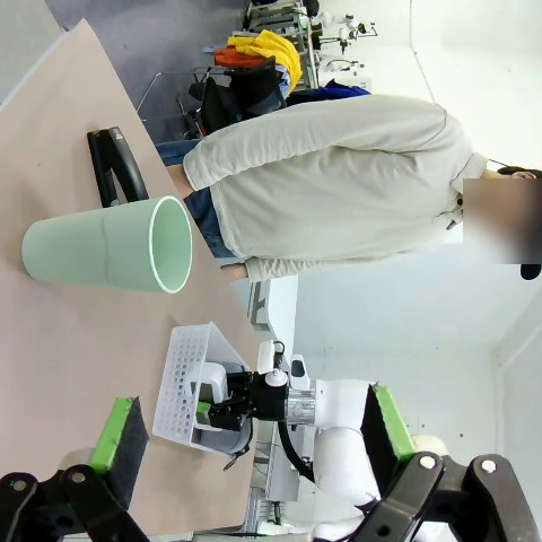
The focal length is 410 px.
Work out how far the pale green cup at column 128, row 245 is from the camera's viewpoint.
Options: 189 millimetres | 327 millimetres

327 millimetres

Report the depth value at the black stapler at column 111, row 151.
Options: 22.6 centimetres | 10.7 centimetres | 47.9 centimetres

47.9 centimetres

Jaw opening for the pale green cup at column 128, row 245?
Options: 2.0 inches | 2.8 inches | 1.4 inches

2.8 inches

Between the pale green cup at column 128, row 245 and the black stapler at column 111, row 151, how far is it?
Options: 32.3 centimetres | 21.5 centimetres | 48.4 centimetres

21.5 centimetres

